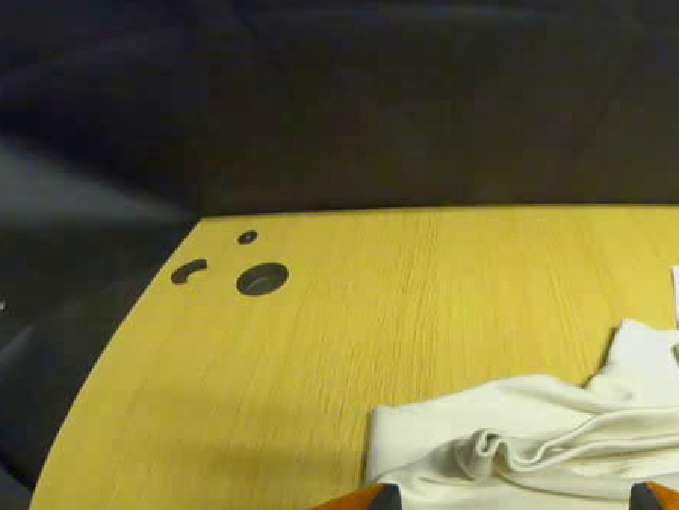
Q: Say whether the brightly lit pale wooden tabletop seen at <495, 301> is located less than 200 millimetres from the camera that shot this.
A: no
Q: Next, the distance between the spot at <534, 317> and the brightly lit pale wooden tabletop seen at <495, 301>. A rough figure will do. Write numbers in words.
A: thirty-nine millimetres
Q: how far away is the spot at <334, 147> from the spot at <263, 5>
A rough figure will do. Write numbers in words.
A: one hundred seventy-eight millimetres
